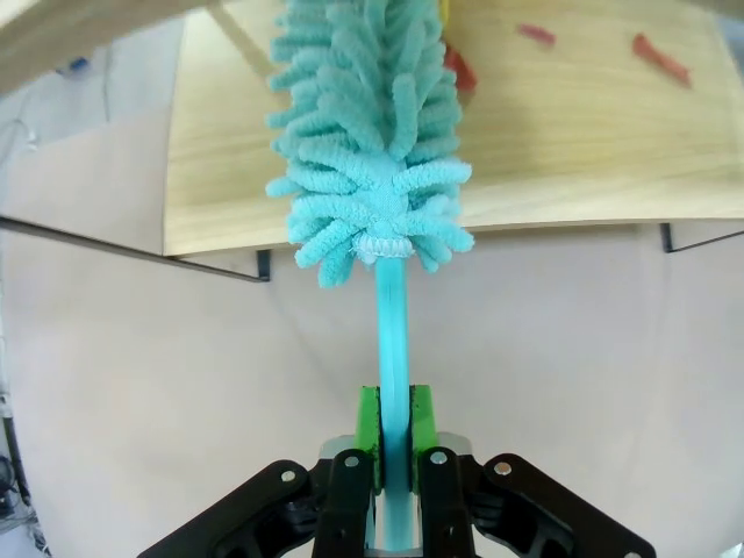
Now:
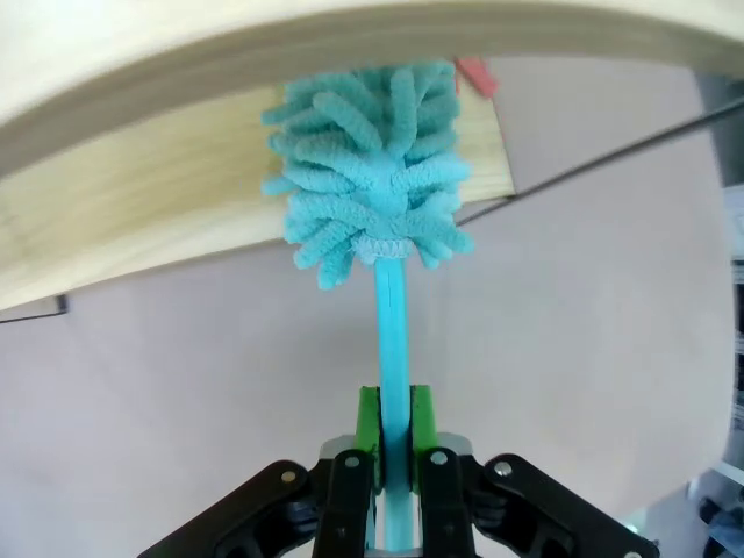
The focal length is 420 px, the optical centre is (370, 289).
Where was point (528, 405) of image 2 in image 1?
[706, 424]
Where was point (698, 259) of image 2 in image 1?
out of view
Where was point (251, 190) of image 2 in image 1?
[624, 170]
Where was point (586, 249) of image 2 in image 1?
out of view
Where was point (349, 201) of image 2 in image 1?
moved
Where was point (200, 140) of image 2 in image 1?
[576, 112]
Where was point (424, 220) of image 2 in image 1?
moved
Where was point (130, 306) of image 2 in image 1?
[356, 284]
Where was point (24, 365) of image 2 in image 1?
[187, 335]
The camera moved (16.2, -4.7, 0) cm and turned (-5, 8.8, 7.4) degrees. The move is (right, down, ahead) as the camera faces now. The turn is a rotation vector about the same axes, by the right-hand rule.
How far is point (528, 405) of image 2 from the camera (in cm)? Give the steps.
In image 1: (706, 424)
Lens distortion: too large to triangulate
Depth by eye ~ 39.6 cm
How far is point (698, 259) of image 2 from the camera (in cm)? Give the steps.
In image 1: out of view, so can't triangulate
Depth by eye ~ 40.4 cm
